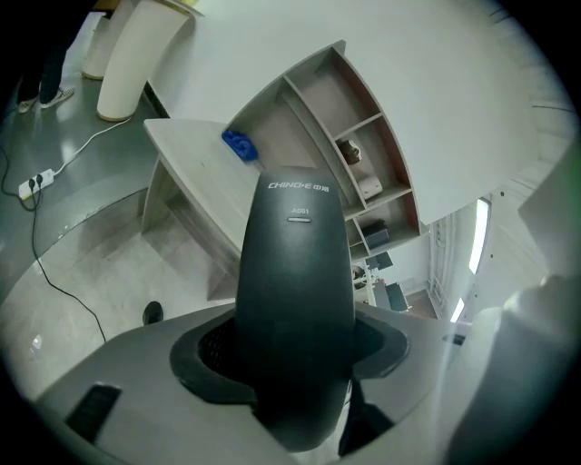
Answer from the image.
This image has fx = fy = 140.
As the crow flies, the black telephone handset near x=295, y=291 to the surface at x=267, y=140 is 28.3 inches.
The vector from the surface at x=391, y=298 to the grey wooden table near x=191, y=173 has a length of 123.7 inches.
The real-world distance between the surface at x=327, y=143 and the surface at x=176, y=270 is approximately 43.8 inches.
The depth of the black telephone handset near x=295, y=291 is 2.6 inches.
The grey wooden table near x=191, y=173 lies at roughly 11.9 inches from the camera.
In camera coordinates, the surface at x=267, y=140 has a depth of 23.0 inches.
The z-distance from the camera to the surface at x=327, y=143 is 20.8 inches.
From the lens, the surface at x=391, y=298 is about 83.0 inches away.
